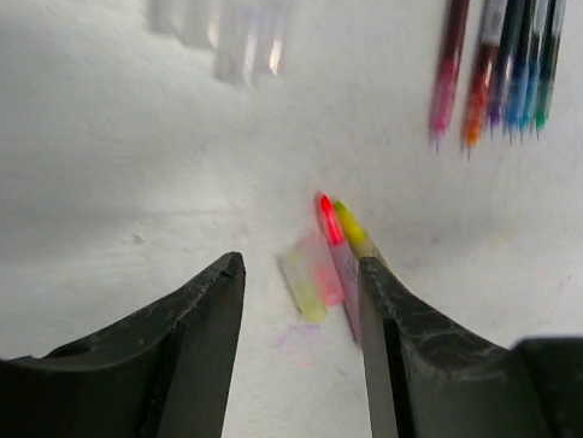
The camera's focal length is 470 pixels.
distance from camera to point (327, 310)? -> 258 millimeters
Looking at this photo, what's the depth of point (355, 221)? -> 241 millimeters
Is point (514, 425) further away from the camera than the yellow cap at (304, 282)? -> no
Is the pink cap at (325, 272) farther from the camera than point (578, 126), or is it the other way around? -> point (578, 126)
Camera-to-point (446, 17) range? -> 240 millimeters
